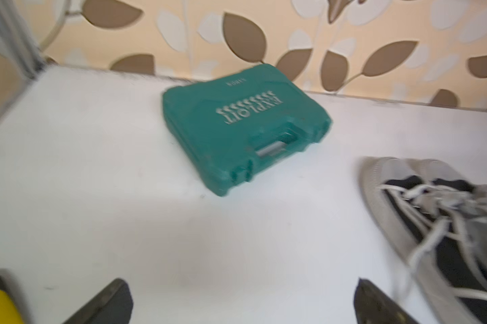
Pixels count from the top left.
Distance from the fingertips to the sneaker @ (x=422, y=213): 30.7cm.
Measured left/right from the fingertips, the green tool case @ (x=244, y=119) sits 0.4cm right.
Measured from the camera, the green tool case is 34.6cm away.
